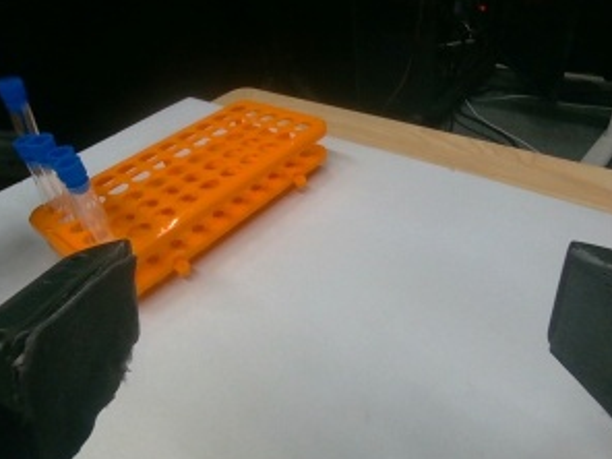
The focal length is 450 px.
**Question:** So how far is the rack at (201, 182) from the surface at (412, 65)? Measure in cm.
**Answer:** 130.1 cm

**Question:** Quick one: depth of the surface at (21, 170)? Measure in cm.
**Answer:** 32.0 cm

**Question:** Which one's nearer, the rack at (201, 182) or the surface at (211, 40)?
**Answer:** the rack at (201, 182)

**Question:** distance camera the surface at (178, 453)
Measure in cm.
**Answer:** 23.7 cm

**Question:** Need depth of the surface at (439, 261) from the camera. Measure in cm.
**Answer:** 32.5 cm

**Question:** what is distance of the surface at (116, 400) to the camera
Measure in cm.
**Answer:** 26.7 cm

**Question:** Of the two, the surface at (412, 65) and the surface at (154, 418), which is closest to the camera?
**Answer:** the surface at (154, 418)

